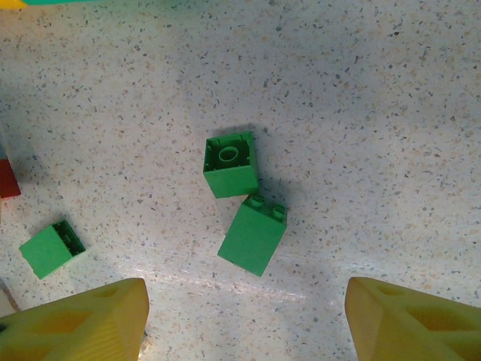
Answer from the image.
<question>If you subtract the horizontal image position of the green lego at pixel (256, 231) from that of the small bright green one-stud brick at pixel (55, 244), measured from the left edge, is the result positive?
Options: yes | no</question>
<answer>no</answer>
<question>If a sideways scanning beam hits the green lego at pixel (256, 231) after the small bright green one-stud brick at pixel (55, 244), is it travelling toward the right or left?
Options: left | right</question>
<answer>right</answer>
